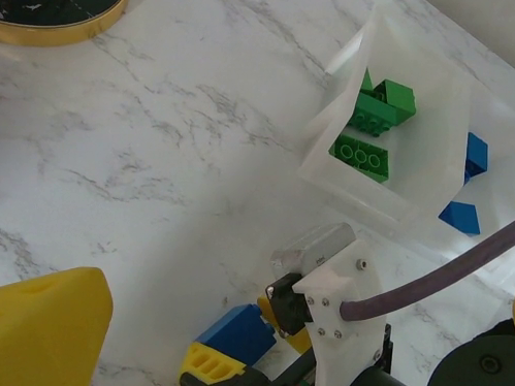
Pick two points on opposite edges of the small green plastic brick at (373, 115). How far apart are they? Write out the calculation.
True size ≈ 3.5 cm
Edge pixels: (365, 132), (381, 101)
Size in pixels = sqrt((381 - 365)^2 + (132 - 101)^2) = 35 px
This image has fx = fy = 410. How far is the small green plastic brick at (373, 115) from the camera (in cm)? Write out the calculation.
Depth = focal length * true size / size in pixels = 410 * 3.5 / 35 = 41.0 cm
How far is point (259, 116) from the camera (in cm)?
36.8
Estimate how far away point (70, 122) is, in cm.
28.4
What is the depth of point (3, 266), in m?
0.236
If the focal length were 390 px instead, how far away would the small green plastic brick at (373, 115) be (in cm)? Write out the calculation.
Depth = focal length * true size / size in pixels = 390 * 3.5 / 35 = 39.0 cm
